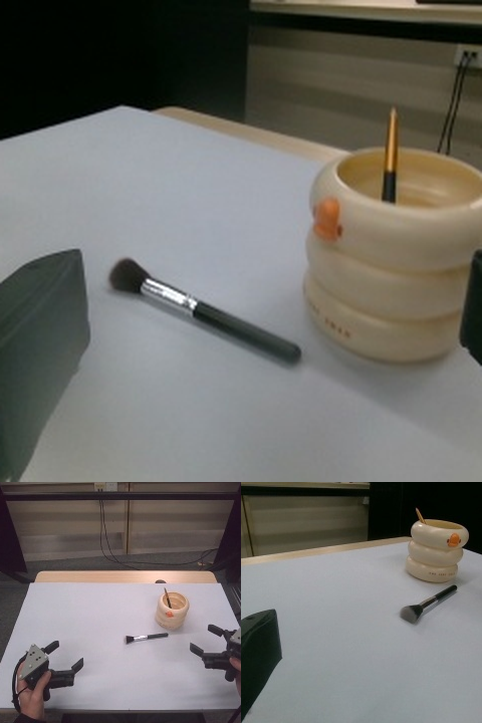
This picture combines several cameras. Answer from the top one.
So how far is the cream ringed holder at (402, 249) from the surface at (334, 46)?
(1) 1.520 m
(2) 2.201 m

(1)

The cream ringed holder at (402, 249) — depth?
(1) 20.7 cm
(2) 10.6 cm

(1)

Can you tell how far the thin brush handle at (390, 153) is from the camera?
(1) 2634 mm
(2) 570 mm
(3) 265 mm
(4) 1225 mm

(3)

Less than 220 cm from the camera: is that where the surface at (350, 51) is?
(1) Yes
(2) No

(1)

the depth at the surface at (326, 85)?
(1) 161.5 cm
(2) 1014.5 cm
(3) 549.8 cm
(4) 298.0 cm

(1)

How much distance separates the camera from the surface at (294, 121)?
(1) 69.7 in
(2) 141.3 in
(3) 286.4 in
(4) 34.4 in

(1)

